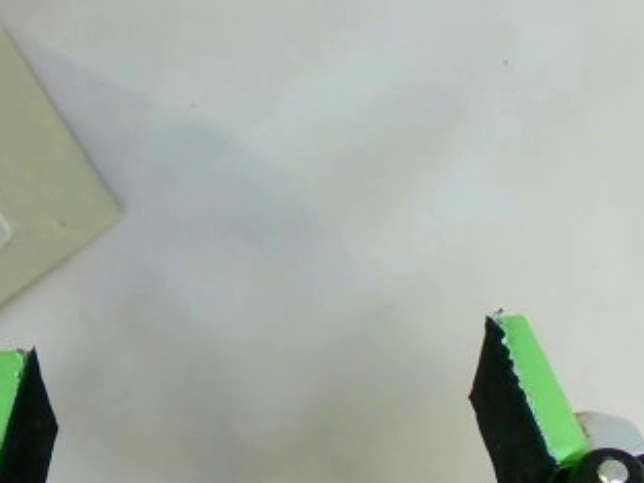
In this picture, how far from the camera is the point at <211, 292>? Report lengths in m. Around 0.236 meters.
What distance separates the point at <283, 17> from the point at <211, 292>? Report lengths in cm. 9.1 centimeters
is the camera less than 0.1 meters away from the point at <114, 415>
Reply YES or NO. NO.
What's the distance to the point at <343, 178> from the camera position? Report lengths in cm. It's roughly 23.4 centimeters from the lens.
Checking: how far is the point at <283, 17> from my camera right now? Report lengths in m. 0.231 meters or so.
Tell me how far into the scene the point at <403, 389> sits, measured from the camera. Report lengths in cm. Somewhere near 23.8 centimeters.
